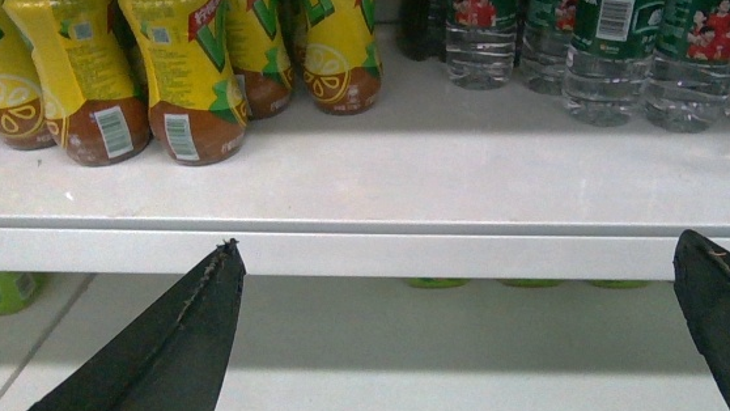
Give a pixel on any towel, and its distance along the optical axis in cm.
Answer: Towel not found
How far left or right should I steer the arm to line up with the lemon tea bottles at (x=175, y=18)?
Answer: Left 15.1 cm
